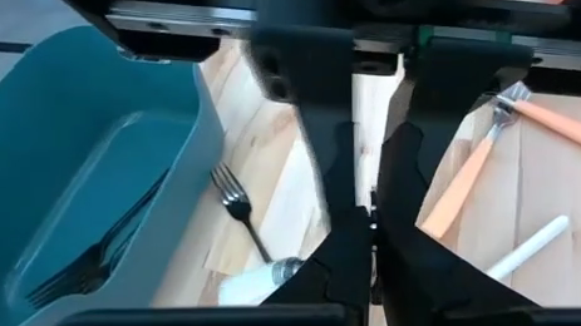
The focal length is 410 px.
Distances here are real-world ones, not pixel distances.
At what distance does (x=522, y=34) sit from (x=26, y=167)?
442 mm

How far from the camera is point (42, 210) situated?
16.94 inches

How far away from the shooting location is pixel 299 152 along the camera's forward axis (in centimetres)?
41.5

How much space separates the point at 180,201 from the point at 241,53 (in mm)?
230

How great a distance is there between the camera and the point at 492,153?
358mm

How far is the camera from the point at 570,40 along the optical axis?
11.3 cm

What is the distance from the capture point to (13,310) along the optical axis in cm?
38.4

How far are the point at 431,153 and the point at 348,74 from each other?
1.30 inches

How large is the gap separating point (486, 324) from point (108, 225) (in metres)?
0.43

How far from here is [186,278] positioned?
373 mm

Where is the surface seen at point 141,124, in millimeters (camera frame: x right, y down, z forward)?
(-169, -44, 485)

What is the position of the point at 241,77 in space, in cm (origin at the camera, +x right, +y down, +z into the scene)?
(-5.7, -10.3, 49.5)

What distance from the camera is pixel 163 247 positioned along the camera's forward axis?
362mm

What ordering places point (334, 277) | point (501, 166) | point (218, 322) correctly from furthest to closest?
point (501, 166), point (334, 277), point (218, 322)

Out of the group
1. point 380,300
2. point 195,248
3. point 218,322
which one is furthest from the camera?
point 195,248

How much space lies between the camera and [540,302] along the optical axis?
0.28 m

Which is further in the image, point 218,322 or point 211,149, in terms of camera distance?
point 211,149

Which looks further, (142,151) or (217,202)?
(142,151)

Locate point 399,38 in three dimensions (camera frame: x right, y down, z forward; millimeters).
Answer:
(34, -38, 121)

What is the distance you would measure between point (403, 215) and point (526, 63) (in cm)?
5.3

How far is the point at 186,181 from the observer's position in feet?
1.22

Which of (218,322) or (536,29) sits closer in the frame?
(218,322)

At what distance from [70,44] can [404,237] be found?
43.4cm
